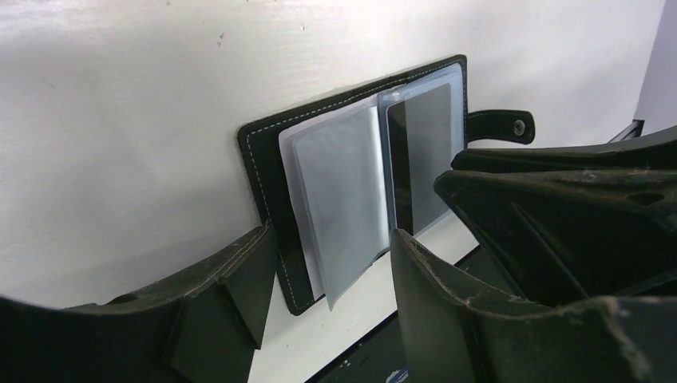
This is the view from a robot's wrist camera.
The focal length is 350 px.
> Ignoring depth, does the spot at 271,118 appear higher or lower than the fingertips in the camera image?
Higher.
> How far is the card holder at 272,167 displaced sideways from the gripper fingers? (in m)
0.026 metres to the left.
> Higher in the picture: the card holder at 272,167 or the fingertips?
The card holder at 272,167.
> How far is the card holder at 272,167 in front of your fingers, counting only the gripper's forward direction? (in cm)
2.0 centimetres.
